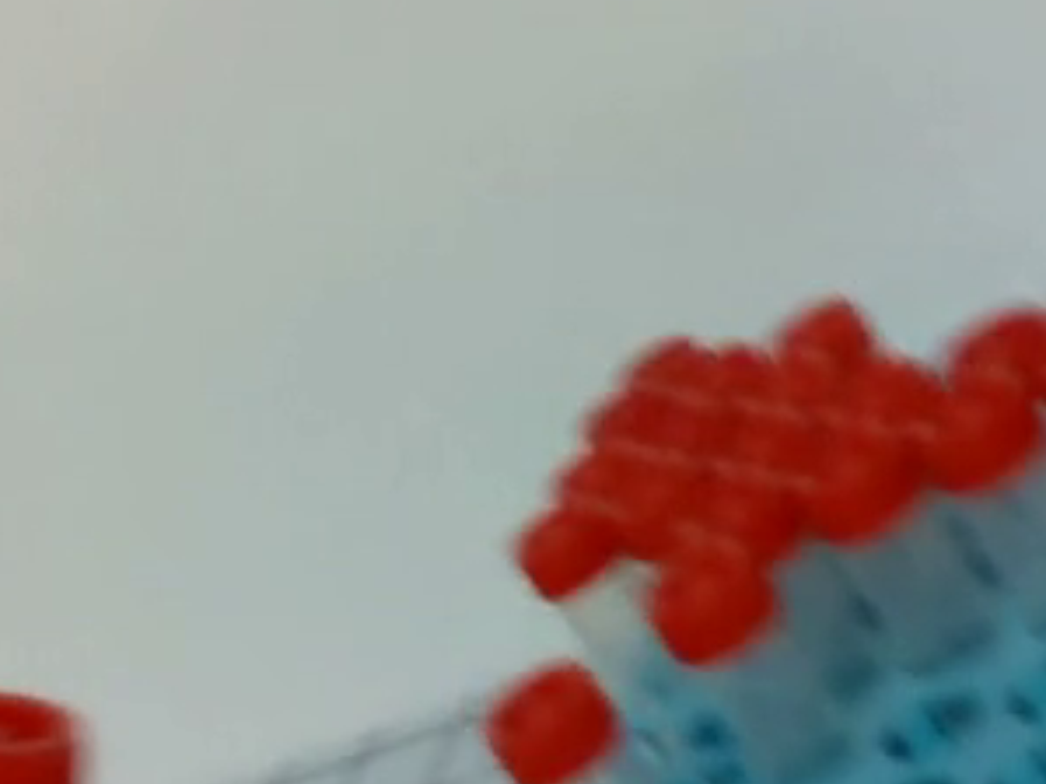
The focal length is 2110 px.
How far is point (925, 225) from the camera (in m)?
0.591
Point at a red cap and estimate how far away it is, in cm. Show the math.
Location: (547, 729)
Endpoints: (501, 764), (599, 690)
Apparent span = √((599 - 501)² + (764 - 690)²) = 123 px
Physical span ≈ 2.5 cm
Depth = focal length × physical span / apparent span = 2110 × 2.5 / 123 = 42.9 cm
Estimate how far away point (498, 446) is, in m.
0.673
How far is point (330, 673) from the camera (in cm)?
74.3
